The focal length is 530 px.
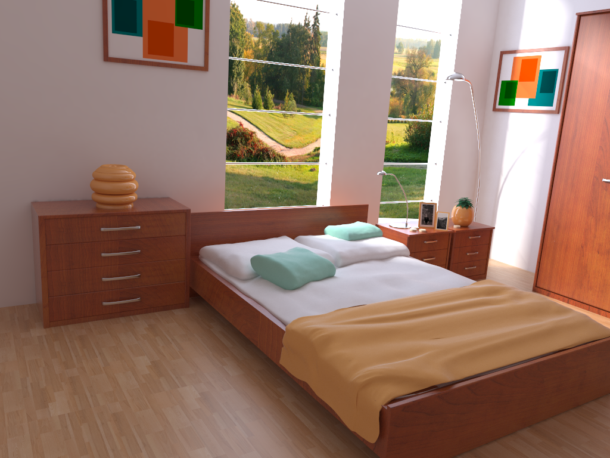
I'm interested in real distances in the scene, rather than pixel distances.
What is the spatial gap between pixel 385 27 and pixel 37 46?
2460 millimetres

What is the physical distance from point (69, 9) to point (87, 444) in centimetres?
231

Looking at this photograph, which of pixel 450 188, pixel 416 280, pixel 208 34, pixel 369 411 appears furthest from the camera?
pixel 450 188

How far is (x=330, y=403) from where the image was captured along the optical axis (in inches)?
79.1

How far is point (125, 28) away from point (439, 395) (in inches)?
104

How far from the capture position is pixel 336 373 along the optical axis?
1988 mm

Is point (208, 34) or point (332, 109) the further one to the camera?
point (332, 109)

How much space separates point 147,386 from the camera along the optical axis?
234cm

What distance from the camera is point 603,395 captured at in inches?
98.4

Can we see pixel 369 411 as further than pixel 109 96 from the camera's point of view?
No

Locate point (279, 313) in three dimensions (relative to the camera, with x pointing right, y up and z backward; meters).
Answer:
(-0.12, -0.40, -2.48)

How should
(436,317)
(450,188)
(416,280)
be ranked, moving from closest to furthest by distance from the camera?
1. (436,317)
2. (416,280)
3. (450,188)

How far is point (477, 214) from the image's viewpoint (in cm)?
500

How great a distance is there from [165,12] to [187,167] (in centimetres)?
95

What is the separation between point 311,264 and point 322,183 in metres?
1.42

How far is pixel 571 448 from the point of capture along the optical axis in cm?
208

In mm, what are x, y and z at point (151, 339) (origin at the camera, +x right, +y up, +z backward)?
(-813, -586, -2799)

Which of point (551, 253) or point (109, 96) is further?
point (551, 253)

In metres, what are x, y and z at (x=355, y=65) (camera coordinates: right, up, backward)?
(0.38, 1.24, -4.01)

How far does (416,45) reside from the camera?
629cm

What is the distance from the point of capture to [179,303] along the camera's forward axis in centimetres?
323

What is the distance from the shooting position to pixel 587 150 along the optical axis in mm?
3598

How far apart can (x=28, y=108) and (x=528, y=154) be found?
3.78m
